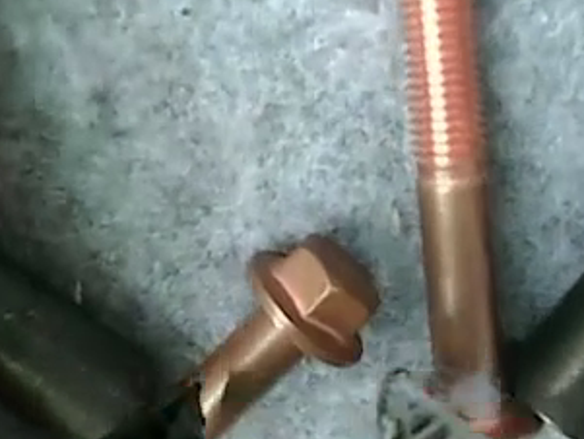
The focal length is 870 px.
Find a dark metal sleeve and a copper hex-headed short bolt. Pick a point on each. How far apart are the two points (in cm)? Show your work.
Dark metal sleeve: pixel (20, 346), depth ~ 11.9 cm
Copper hex-headed short bolt: pixel (301, 307), depth ~ 11.7 cm
Gap in the image plane ~ 3.8 cm
Depth gap = 11.9 - 11.7 = 0.2 cm
Distance = sqrt(gap in the image plane**2 + depth gap**2) = sqrt(3.8**2 + 0.2**2) = 3.8 cm
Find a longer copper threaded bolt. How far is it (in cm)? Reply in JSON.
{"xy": [445, 162], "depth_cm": 11.5}
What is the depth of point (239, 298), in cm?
13.2
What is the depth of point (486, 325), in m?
0.12
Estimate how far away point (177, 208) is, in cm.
12.6
